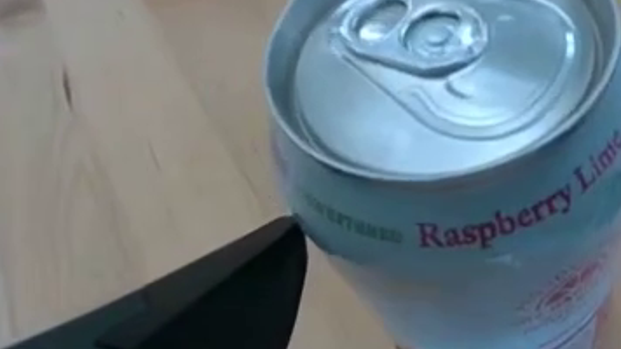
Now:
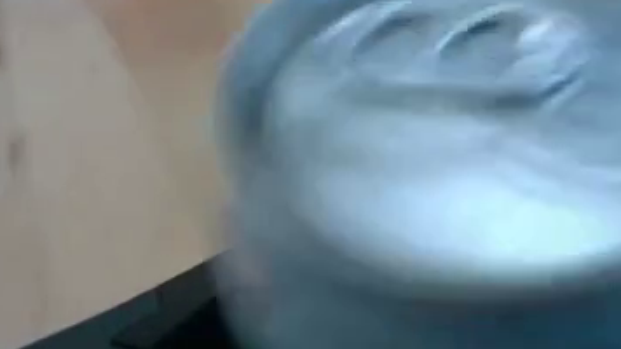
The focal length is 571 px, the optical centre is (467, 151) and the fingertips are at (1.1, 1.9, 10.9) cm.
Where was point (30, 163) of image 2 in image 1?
[80, 99]
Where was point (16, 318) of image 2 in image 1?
[93, 221]
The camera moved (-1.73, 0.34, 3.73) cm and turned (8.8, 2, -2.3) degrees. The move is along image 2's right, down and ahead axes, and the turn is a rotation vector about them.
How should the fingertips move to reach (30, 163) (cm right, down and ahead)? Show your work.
Match in image 1: (80, 99)
Lens distortion: small
With the camera's turn undone = (80, 99) rotated by (-8.8, -2, 2.3) degrees = (53, 170)
Disparity in x = 53 − 30 = 23 px
Pixels from centre = 53 − 467 = -414 px
Depth = (focal length × move right − pixels from centre × move ahead) / disparity = (571 × (-1.73) − (-414) × 3.73) / 23 = (-987.83 − (-1544.22)) / 23 = 556.39 / 23 = 24.2 cm
Right of the camera ≈ -18.8 cm
Down from the camera ≈ 0.5 cm
Offset = (right, down, depth) − fingertips = (-18.8, 0.5, 24.2) − (1.1, 1.9, 10.9) = (-19.9, -1.4, 13.3) cm
Is that point where the fingertips would close? no
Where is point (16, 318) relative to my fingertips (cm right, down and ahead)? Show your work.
Match in image 1: (93, 221)
Lens distortion: small
With the camera's turn undone = (93, 221) rotated by (-8.8, -2, 2.3) degrees = (48, 299)
Disparity in x = 48 − 16 = 32 px
Pixels from centre = 48 − 467 = -419 px
Depth = (focal length × move right − pixels from centre × move ahead) / disparity = (571 × (-1.73) − (-419) × 3.73) / 32 = (-987.83 − (-1562.87)) / 32 = 575.04 / 32 = 18.0 cm
Right of the camera ≈ -14.4 cm
Down from the camera ≈ 5.3 cm
Offset = (right, down, depth) − fingertips = (-14.4, 5.3, 18.0) − (1.1, 1.9, 10.9) = (-15.5, 3.4, 7.1) cm
Is that point where the fingertips would close? no
